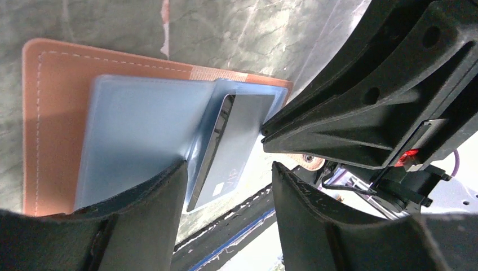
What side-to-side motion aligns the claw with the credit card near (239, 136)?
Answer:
right by 0.6cm
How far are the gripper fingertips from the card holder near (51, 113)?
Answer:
9.1cm
